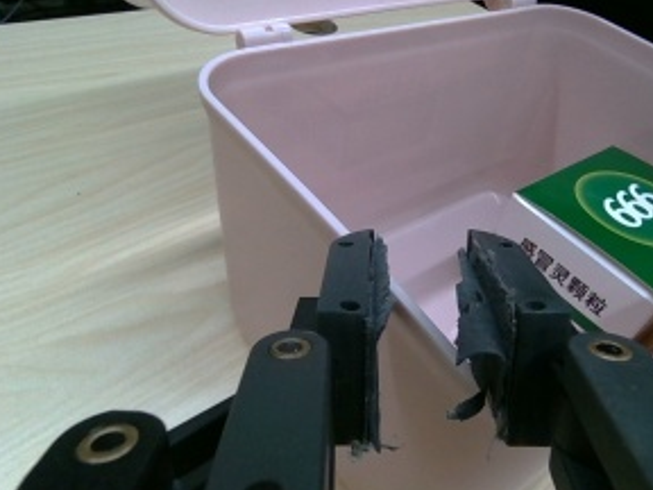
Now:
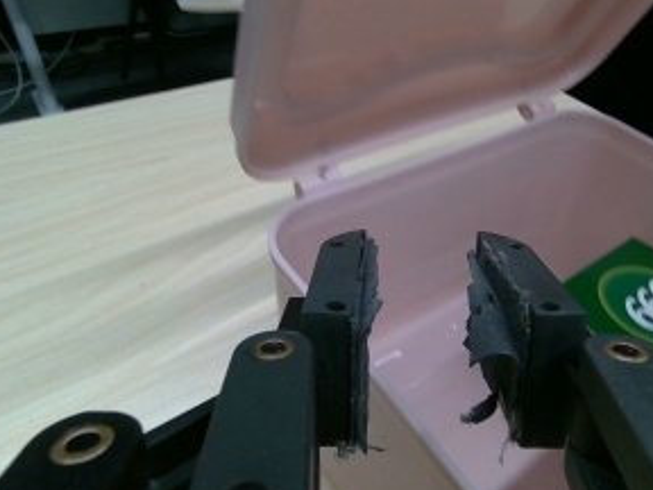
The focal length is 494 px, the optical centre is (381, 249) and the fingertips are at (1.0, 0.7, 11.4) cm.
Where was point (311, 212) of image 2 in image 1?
[257, 67]
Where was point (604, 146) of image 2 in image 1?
[585, 46]
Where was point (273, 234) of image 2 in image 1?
[205, 76]
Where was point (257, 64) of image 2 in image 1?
out of view
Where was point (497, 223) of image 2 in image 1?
[467, 127]
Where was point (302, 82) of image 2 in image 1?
out of view
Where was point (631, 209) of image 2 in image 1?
[613, 116]
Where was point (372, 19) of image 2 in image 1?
out of view
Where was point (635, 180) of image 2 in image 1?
[617, 82]
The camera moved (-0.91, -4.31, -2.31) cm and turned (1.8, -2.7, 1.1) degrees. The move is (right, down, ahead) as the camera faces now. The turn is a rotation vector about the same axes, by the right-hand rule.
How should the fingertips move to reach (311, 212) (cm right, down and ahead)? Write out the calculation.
In image 1: (257, 67)
Lens distortion: small
Without the rotation = (257, 67) rotated by (-1.8, 2.7, -1.1) degrees = (279, 88)
Disparity in y = 88 - 212 = -124 px
Pixels from centre = 88 - 249 = -161 px
Depth = (focal length × move down - pixels from centre × move ahead) / disparity = (494 × (-4.31) - (-161) × (-2.31)) / (-124) = (-2129.14 - 371.91) / (-124) = -2501.05 / (-124) = 20.2 cm
Right of the camera = (x - centre x) × depth / focal length = (311 - 381) × 20.2 / 494 = -2.9 cm
Down from the camera = (y - centre y) × depth / focal length = (212 - 249) × 20.2 / 494 = -1.5 cm
From the fingertips = (right, down, depth) - fingertips = (-2.9, -1.5, 20.2) - (1.0, 0.7, 11.4) = (-3.9, -2.2, 8.8) cm
Would the fingertips close on that exact spot? no
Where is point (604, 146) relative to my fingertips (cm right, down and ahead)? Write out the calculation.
In image 1: (585, 46)
Lens distortion: small
Without the rotation = (585, 46) rotated by (-1.8, 2.7, -1.1) degrees = (606, 56)
Disparity in y = 56 - 146 = -90 px
Pixels from centre = 56 - 249 = -193 px
Depth = (focal length × move down - pixels from centre × move ahead) / disparity = (494 × (-4.31) - (-193) × (-2.31)) / (-90) = (-2129.14 - 445.83) / (-90) = -2574.97 / (-90) = 28.6 cm
Right of the camera ≈ 13.1 cm
Down from the camera ≈ -6.1 cm
From the fingertips = (right, down, depth) - fingertips = (13.1, -6.1, 28.6) - (1.0, 0.7, 11.4) = (12.1, -6.8, 17.2) cm
Would the fingertips close on that exact spot? no
